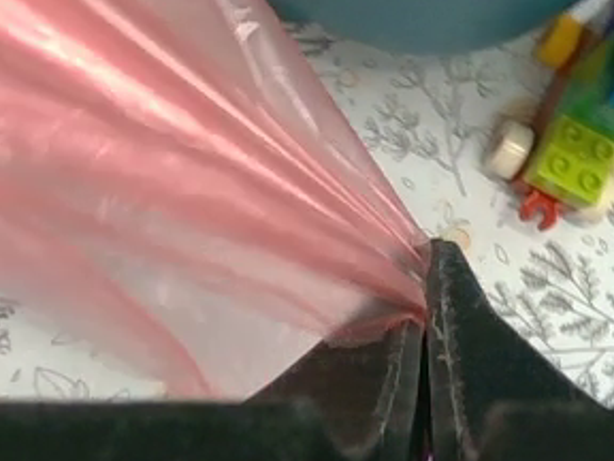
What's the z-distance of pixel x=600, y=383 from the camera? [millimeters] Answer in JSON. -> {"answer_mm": 403}
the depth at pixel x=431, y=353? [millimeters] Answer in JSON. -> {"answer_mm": 97}
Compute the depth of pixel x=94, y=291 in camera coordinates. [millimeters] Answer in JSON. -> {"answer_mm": 375}
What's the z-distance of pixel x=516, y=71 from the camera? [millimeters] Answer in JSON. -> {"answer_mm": 416}
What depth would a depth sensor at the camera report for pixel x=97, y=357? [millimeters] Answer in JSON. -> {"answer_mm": 378}
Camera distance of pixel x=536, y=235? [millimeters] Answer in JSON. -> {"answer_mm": 408}
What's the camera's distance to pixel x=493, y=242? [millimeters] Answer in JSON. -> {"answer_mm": 405}
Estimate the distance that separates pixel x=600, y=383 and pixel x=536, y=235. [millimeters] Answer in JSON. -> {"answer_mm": 79}
